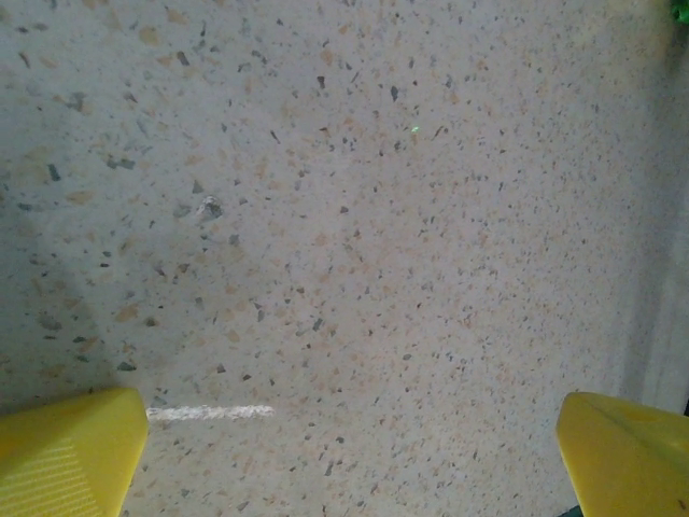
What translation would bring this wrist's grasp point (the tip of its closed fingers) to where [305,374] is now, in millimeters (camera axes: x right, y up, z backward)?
(-13, -1, -34)

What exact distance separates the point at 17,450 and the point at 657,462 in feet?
0.328

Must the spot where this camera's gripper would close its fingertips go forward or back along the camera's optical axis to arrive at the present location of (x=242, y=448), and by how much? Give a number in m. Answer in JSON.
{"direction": "forward", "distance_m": 0.024}

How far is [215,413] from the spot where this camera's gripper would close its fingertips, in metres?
0.039

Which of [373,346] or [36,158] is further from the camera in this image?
[373,346]

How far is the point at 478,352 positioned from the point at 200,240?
14.1 cm

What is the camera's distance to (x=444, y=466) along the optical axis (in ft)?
0.626

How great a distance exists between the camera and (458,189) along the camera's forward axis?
0.158 metres

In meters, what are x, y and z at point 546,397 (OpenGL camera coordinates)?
(0.123, -0.085, -0.254)

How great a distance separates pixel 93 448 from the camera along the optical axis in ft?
0.251

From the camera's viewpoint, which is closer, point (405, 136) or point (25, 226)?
point (25, 226)

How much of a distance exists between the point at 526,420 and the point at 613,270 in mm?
127

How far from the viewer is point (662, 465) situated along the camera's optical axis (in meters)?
0.064

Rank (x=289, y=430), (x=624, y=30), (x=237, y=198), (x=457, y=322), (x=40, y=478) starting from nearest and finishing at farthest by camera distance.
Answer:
(x=40, y=478) → (x=237, y=198) → (x=289, y=430) → (x=457, y=322) → (x=624, y=30)

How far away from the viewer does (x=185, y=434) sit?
0.105 m

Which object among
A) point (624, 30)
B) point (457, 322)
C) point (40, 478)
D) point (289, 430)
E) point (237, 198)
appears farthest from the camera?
point (624, 30)

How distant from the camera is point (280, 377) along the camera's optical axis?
4.77 inches

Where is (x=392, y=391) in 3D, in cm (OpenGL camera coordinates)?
(1.8, -5.0, -15.6)

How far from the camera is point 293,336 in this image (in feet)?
0.398

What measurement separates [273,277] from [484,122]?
105 mm

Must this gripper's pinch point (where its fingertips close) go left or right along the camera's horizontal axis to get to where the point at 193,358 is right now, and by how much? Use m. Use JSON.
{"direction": "left", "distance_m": 0.038}

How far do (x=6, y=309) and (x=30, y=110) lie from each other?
0.121ft

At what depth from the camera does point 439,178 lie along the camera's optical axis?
0.150 metres

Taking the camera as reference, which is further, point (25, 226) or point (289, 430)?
point (289, 430)

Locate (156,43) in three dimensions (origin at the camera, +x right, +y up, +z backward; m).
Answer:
(-0.038, 0.044, -0.085)

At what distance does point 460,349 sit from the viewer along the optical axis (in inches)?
7.11

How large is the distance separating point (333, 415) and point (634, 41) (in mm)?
266
